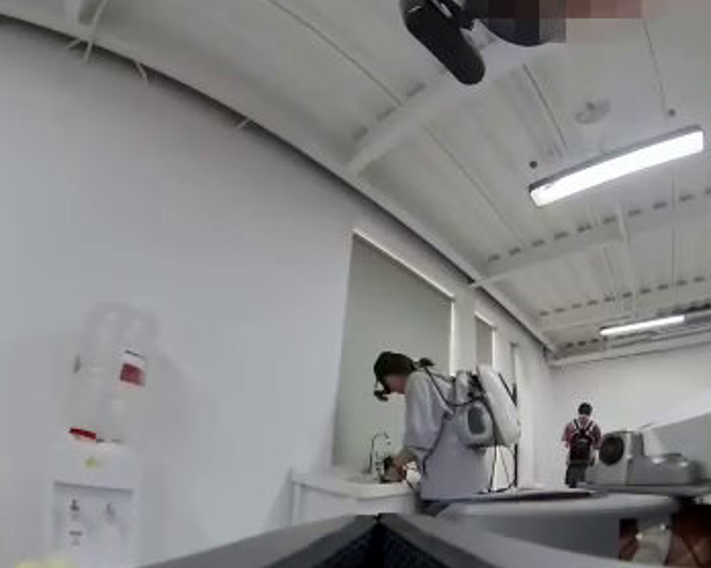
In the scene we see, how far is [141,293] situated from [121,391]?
53.4 centimetres

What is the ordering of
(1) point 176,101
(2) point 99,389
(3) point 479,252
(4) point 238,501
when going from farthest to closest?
(3) point 479,252 → (1) point 176,101 → (4) point 238,501 → (2) point 99,389

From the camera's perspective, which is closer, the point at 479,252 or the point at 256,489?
the point at 256,489

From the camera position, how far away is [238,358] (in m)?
1.44

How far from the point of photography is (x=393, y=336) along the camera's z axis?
2.39 meters

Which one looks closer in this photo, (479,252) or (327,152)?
(327,152)

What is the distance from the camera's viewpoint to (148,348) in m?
1.01

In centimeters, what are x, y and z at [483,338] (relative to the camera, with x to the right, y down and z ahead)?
(155.1, 61.7, 351.3)

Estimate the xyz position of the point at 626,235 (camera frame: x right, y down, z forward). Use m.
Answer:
(2.276, -0.533, 2.151)

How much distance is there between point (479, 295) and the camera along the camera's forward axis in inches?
139.62

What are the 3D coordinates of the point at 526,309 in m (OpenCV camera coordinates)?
(2.341, 0.275, 3.900)

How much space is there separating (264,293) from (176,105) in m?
1.30

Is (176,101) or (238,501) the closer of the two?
(238,501)

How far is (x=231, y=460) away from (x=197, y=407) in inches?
11.68

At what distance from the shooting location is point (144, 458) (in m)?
0.99

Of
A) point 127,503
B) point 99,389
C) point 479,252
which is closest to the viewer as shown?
point 127,503

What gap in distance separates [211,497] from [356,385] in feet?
3.71

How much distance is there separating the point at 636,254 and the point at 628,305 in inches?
39.90

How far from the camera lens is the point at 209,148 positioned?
5.772ft

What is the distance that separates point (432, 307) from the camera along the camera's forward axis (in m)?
2.91

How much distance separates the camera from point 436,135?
211.4 centimetres

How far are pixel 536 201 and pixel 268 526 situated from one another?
2572mm

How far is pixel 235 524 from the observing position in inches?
43.03
